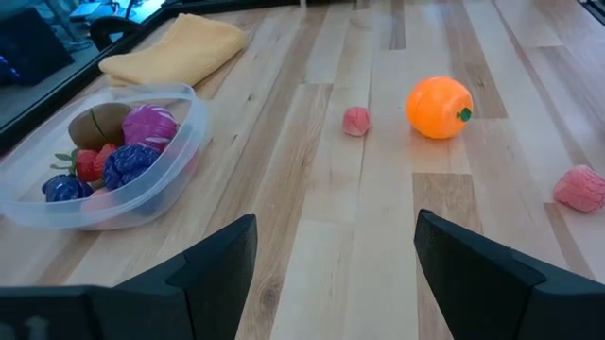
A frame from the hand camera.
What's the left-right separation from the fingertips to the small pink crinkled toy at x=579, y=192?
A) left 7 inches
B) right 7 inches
B
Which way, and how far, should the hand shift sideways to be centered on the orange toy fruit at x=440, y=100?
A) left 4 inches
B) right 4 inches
B
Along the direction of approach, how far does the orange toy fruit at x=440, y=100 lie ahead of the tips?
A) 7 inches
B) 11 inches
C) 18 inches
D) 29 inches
A
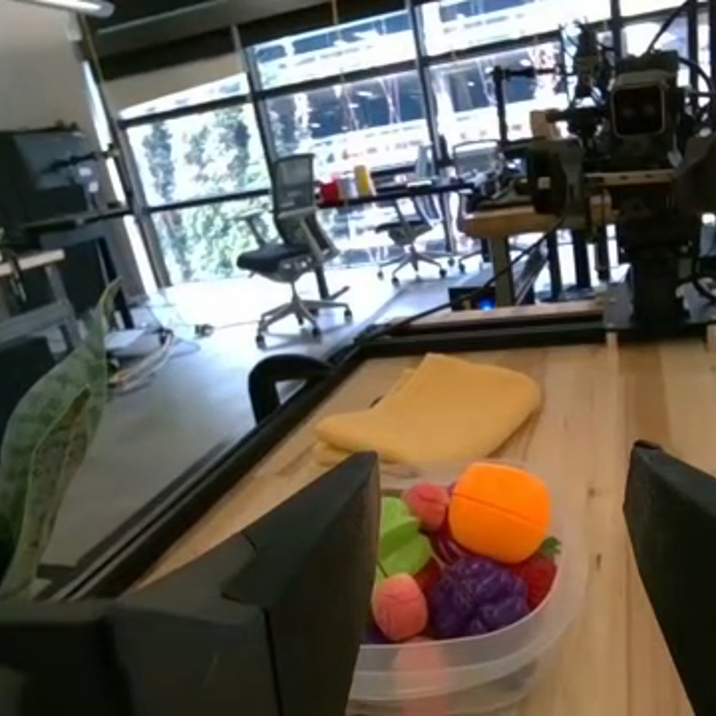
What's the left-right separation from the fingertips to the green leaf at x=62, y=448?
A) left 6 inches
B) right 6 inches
A
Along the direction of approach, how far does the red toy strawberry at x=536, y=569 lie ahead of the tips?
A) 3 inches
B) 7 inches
B
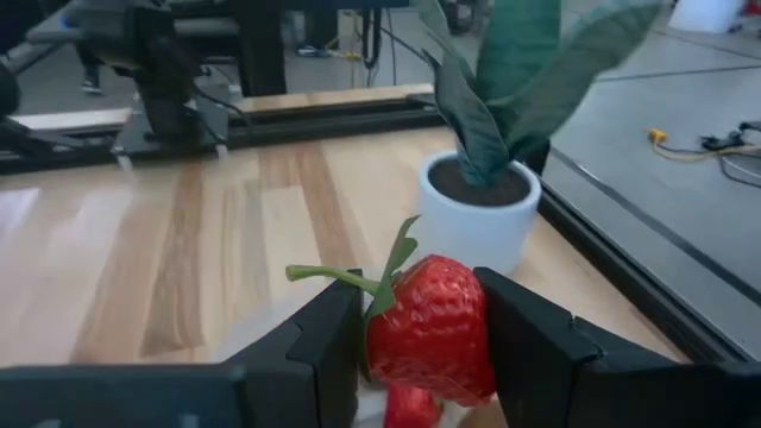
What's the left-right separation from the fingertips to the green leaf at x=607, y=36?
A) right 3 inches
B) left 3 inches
A
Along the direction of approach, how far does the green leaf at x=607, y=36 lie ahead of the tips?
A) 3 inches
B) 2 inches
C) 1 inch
A
